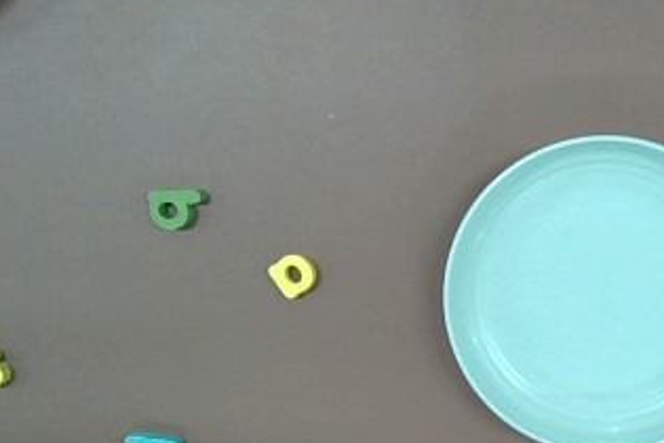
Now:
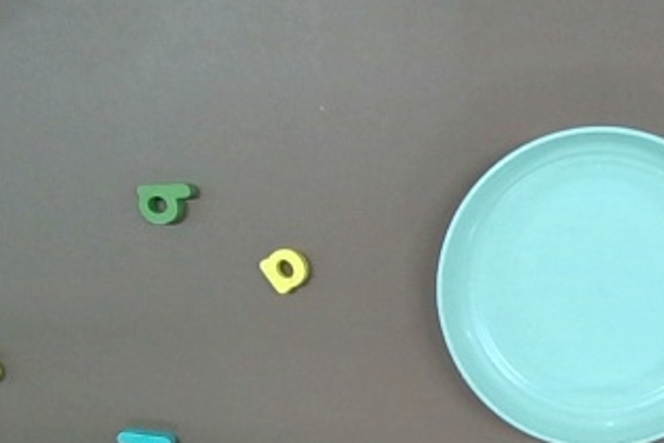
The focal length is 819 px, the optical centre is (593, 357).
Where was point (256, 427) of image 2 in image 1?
[262, 431]
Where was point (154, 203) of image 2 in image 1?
[165, 209]
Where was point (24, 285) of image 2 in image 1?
[35, 289]
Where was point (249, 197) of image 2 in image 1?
[259, 203]
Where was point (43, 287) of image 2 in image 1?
[53, 291]
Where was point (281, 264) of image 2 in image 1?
[289, 270]
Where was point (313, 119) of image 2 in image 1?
[322, 126]
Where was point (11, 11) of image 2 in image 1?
[27, 20]
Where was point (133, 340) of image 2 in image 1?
[142, 344]
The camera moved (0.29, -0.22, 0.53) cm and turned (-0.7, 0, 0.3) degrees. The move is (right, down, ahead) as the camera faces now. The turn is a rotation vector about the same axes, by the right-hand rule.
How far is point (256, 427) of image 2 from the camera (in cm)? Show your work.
Match in image 1: (262, 431)
Lens distortion: small
Without the rotation = (262, 431) rotated by (0.7, 0, -0.3) degrees = (263, 423)
Shift in x = 263 − 256 = 7 px, too small to triangulate
Estimated depth ≈ 54.3 cm
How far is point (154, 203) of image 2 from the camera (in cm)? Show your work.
Match in image 1: (165, 209)
Lens distortion: small
Without the rotation = (165, 209) rotated by (0.7, 0, -0.3) degrees = (163, 201)
Shift in x = 163 − 154 = 9 px, too small to triangulate
Estimated depth ≈ 50.3 cm
